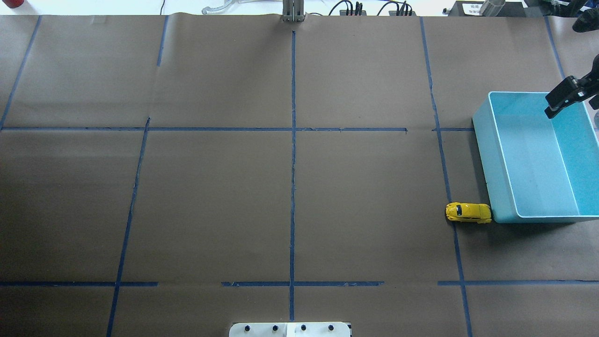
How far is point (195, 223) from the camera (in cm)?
80.4
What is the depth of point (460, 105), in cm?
93.0
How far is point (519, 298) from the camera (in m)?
0.752
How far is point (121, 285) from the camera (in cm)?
75.1
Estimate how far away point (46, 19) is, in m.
1.026
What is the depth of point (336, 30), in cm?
102.1
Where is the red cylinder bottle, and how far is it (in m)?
(11, 3), 1.156 m
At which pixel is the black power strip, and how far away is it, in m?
(405, 10), 1.131 m
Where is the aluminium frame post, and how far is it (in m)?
(293, 10), 0.992 m
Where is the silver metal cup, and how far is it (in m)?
(488, 8), 1.077 m
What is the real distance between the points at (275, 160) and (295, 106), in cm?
17.3
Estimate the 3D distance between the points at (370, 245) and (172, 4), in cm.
108.7
